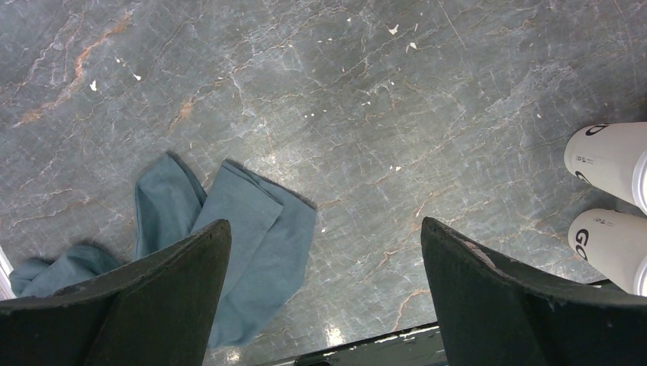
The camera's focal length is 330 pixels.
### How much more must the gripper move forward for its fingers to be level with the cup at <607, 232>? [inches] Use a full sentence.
For the fingertips to be even with the cup at <607, 232>, the arm must advance 3.7 inches.

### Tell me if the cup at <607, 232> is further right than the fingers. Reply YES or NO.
YES.

